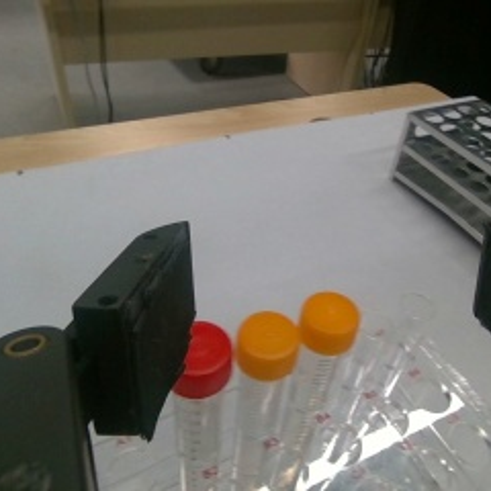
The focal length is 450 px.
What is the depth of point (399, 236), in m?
0.386
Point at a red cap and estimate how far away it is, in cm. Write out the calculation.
Pixel: (201, 383)
Opposite edges: (197, 398), (218, 325)
Size in pixels = sqrt((218 - 197)**2 + (398 - 325)**2) = 76 px
Physical size ~ 2.1 cm
Distance from the camera = focal length * physical size / size in pixels = 450 * 2.1 / 76 = 12.4 cm
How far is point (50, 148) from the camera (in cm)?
45.3
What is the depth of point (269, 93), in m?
2.238
